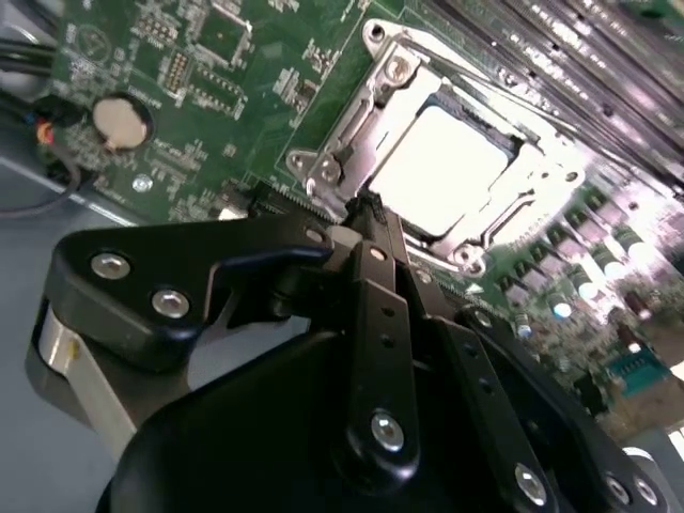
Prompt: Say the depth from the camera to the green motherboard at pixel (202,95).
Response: about 16.1 cm

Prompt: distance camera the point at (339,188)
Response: about 17.2 cm

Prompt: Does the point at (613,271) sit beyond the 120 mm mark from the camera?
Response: yes

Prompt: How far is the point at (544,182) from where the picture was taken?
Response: about 16.7 cm

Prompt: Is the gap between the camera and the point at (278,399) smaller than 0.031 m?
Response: no

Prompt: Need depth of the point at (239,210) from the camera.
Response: about 17.0 cm

